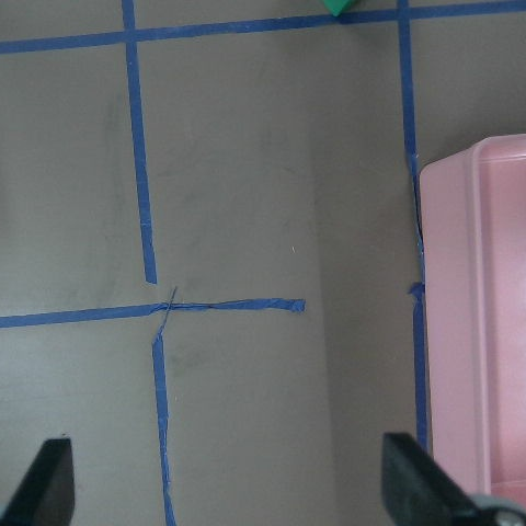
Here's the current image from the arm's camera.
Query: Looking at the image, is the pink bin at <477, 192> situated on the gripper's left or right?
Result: Right.
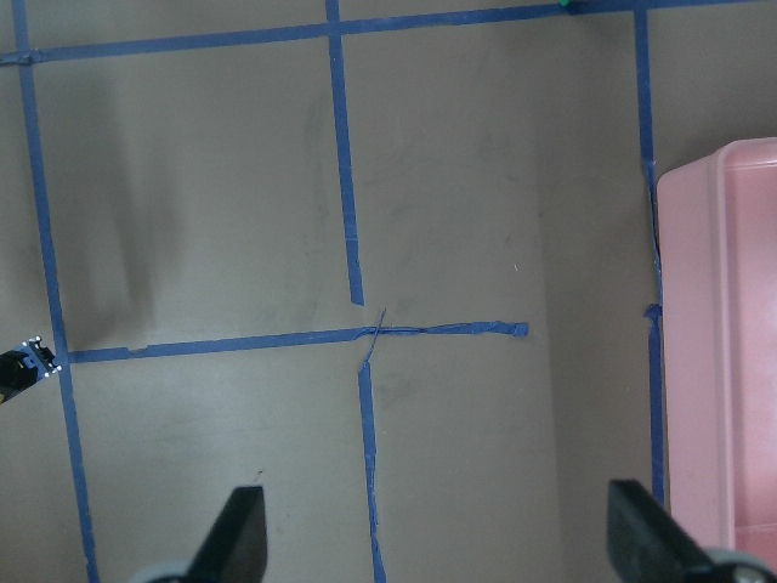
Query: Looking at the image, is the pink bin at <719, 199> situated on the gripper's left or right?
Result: Right.
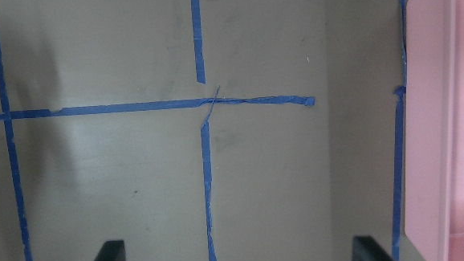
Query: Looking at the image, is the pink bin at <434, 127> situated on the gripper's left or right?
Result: Right.
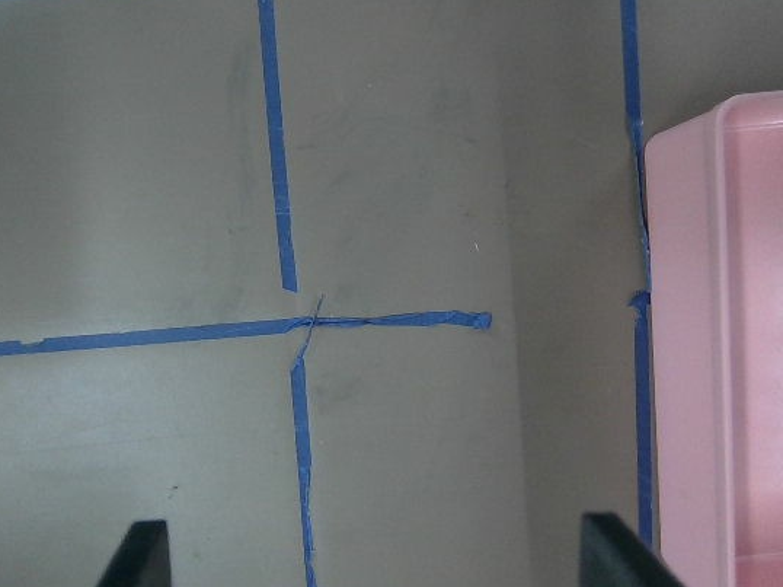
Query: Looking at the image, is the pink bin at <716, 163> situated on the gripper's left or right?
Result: Right.
